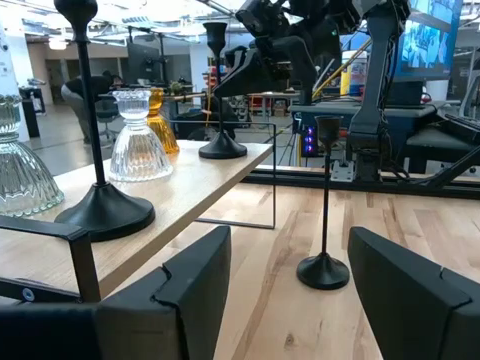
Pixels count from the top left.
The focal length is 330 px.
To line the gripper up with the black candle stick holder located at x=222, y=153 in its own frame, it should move 68 mm to the left and 65 mm down.
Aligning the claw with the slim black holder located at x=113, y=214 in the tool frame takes 123 mm to the left and 50 mm down.
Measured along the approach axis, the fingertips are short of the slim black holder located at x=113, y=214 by 124 mm.
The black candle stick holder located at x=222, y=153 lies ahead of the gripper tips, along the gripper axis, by 360 mm.
